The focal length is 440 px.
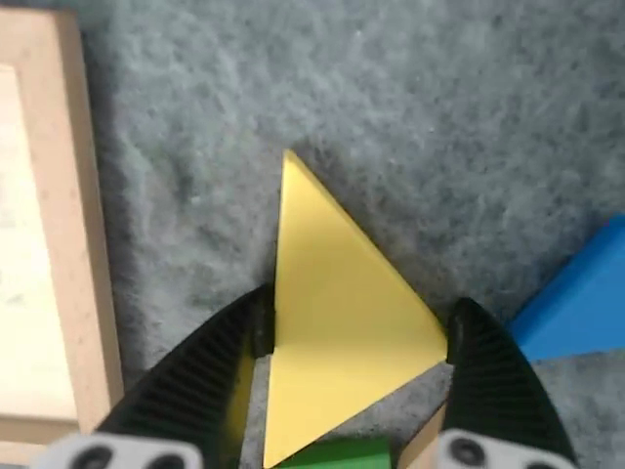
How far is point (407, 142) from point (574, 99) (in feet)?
0.12

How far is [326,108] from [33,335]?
100 millimetres

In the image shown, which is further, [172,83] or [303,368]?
[303,368]

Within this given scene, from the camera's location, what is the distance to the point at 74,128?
0.301 ft

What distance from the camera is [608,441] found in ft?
0.45

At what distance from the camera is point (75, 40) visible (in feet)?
0.29

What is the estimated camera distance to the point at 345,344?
116mm

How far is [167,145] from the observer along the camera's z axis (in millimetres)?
102

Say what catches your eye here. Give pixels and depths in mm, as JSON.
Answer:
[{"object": "yellow triangle", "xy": [333, 293], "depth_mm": 110}]

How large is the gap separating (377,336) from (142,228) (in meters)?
0.07

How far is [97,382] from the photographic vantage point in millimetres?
118

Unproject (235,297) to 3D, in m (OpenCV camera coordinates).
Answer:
(-0.019, 0.018, 0.118)

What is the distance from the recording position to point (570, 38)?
0.09 m

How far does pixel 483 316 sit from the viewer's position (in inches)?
4.18

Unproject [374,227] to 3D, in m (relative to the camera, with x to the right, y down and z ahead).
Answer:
(0.016, -0.001, 0.109)

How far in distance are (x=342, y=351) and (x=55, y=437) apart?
0.09 meters

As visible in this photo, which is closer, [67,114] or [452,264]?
[67,114]
